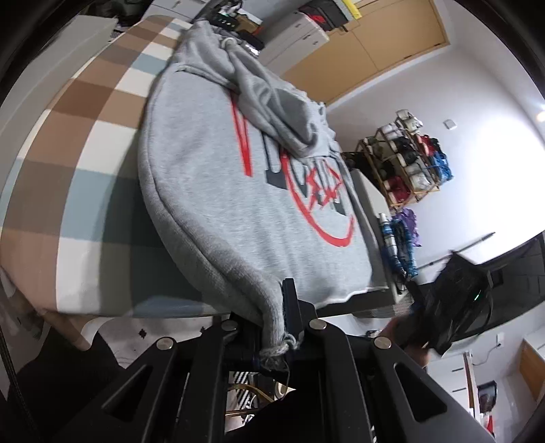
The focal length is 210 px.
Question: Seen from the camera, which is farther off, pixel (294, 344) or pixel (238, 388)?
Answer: pixel (238, 388)

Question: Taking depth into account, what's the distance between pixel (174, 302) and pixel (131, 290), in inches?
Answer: approximately 1.5 in

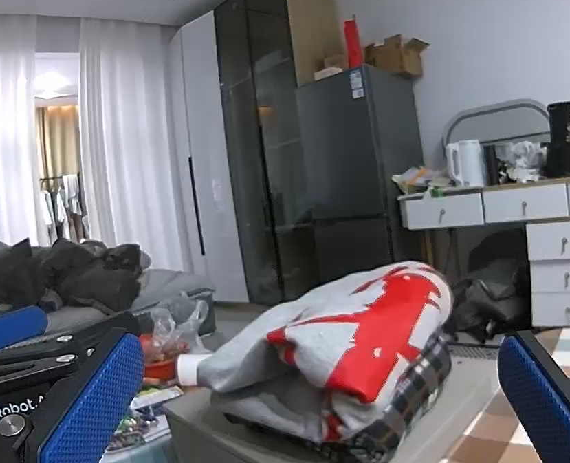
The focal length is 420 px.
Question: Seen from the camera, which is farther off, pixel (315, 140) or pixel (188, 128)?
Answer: pixel (188, 128)

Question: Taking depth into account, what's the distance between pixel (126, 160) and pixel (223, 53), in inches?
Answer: approximately 41.5 in

